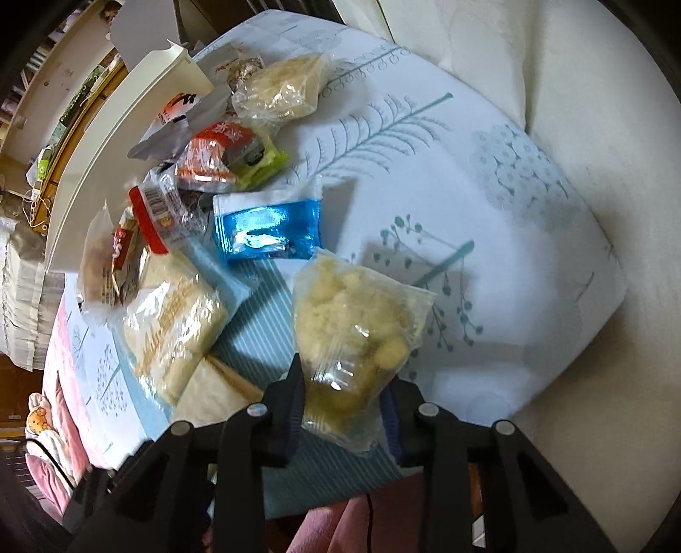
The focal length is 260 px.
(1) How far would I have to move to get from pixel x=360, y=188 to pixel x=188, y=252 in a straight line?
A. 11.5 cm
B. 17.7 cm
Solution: A
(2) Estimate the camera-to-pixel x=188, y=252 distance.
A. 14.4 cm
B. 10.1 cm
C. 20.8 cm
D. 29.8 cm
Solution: A
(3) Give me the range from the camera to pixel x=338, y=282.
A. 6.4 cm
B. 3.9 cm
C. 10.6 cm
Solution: C
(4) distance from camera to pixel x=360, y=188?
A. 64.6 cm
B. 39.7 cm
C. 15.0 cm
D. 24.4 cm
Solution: C
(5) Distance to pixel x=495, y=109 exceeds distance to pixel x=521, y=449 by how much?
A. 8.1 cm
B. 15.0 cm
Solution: A
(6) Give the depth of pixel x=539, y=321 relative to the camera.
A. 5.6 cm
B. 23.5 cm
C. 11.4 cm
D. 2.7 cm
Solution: C
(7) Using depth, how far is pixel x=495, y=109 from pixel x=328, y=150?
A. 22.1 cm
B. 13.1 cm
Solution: B
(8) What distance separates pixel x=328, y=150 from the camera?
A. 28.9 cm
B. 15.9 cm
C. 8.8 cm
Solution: B
